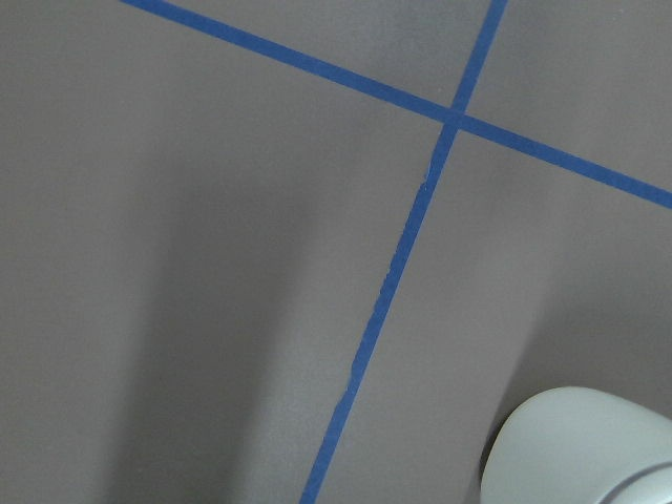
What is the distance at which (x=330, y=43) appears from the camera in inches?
12.47

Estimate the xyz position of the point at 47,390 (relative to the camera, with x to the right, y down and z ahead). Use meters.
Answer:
(-0.197, 0.095, 0.330)

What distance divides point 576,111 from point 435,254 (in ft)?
0.43

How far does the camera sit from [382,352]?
0.33 metres

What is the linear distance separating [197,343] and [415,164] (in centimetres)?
18.9

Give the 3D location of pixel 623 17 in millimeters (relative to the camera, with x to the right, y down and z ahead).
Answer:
(186, -152, 315)

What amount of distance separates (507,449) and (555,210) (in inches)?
6.27

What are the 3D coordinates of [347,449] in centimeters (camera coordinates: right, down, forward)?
(0.7, 13.6, 33.2)

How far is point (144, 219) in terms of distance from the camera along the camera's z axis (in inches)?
12.73

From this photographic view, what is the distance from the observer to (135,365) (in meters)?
0.33

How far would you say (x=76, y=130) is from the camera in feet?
1.05

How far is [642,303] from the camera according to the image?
32.6 centimetres

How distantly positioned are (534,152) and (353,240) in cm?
13.3

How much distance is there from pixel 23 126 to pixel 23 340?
14.3 cm

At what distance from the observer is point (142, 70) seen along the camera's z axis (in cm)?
31.8

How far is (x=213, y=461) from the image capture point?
332 mm

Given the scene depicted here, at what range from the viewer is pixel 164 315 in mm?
327

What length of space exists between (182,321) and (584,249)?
10.77 inches
